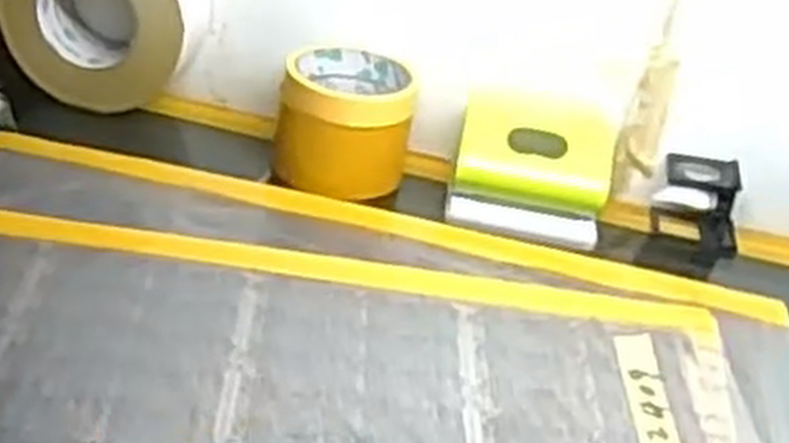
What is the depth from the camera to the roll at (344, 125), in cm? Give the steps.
Edge pixels: (345, 47), (345, 202)
Real span across the line of sight ≈ 10.8 cm
Span in the image = 202 - 47 = 155 px
Focal length ≈ 1170 px
Distance from the camera = focal length · real span / span in the image = 1170 · 10.8 / 155 = 81.5 cm
